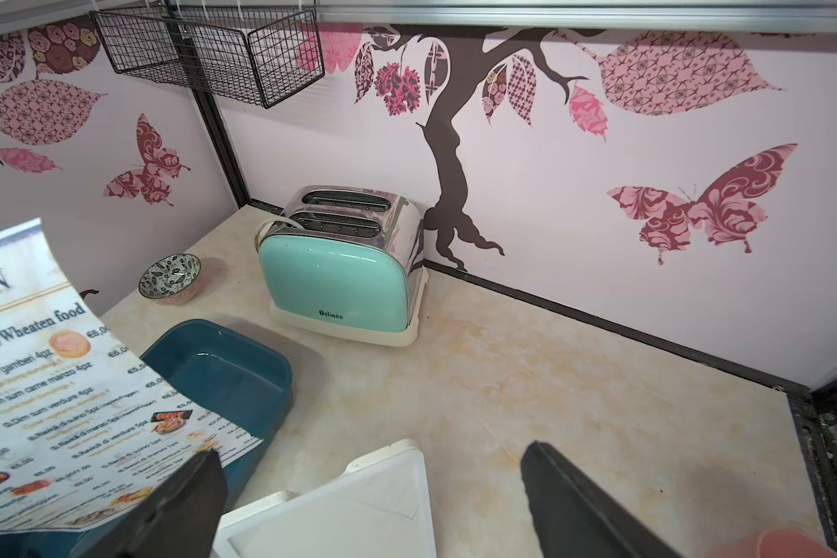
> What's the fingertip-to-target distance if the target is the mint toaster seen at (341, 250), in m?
approx. 0.384 m
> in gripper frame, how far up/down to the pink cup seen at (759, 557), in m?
down: 0.238 m
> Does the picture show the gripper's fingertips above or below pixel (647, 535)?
above
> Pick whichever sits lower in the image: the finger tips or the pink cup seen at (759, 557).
the pink cup seen at (759, 557)
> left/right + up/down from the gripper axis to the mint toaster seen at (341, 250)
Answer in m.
left: 0.049 m / down: 0.083 m
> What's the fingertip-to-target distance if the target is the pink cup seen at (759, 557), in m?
approx. 0.419 m
